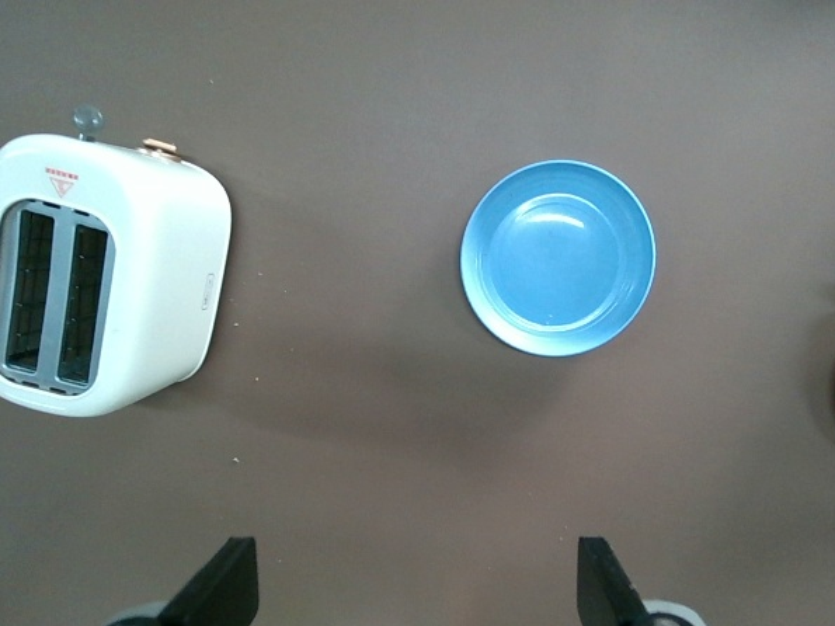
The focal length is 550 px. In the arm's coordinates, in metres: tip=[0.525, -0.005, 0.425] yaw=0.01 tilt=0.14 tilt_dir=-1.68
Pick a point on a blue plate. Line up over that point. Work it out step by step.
Blue plate: at (557, 257)
Where the gripper would land: (450, 310)
Offset right in the image ~ 0.114 m
Offset up in the image ~ 0.056 m
Image right, in the arm's axes = (cos(yaw), sin(yaw)) = (cos(0.01), sin(0.01)) = (1.000, 0.010)
Image up, in the arm's axes = (-sin(yaw), cos(yaw)) = (-0.010, 1.000)
Move = offset right * image right + offset up * image up = 0.114 * (1.000, 0.010) + 0.056 * (-0.010, 1.000) = (0.113, 0.057) m
Target = tip + move = (0.525, -0.005) + (0.113, 0.057) = (0.638, 0.052) m
Length of the move = sqrt(0.113**2 + 0.057**2) = 0.127 m
Lined up before moving (within 0.02 m)? 0.127 >= 0.02, so no
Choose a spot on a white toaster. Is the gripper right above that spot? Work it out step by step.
White toaster: at (105, 274)
Where the gripper would land: (450, 310)
Offset right in the image ~ -0.262 m
Offset up in the image ~ 0.061 m
Image right, in the arm's axes = (cos(yaw), sin(yaw)) = (cos(0.01), sin(0.01)) = (1.000, 0.010)
Image up, in the arm's axes = (-sin(yaw), cos(yaw)) = (-0.010, 1.000)
Move = offset right * image right + offset up * image up = -0.262 * (1.000, 0.010) + 0.061 * (-0.010, 1.000) = (-0.263, 0.058) m
Target = tip + move = (0.525, -0.005) + (-0.263, 0.058) = (0.262, 0.053) m
Length of the move = sqrt((-0.263)**2 + 0.058**2) = 0.269 m
Lined up (within 0.02 m)? 0.269 >= 0.02, so no
